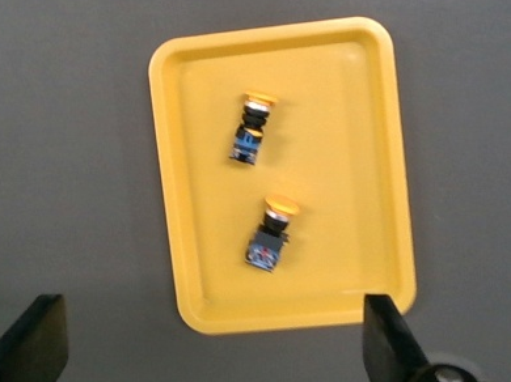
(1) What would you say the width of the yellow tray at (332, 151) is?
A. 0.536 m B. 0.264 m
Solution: B.
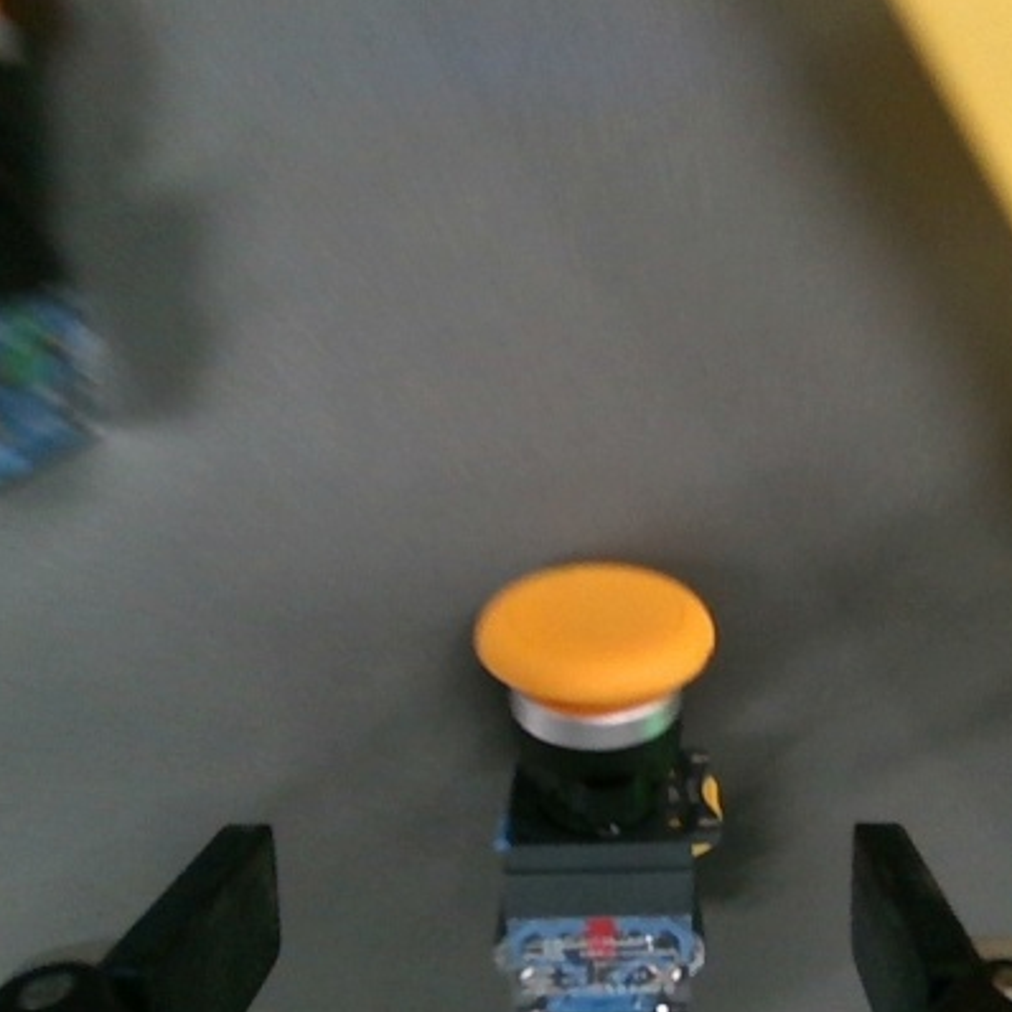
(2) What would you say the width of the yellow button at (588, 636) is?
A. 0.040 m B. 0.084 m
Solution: A.
